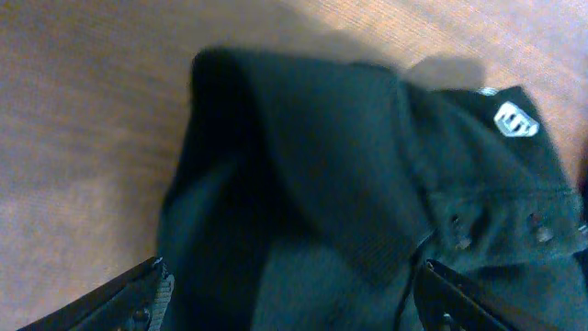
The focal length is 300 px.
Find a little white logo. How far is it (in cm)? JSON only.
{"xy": [515, 123], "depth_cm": 16.7}
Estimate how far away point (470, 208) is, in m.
0.129
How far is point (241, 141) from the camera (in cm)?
13.4
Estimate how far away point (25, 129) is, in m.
0.117
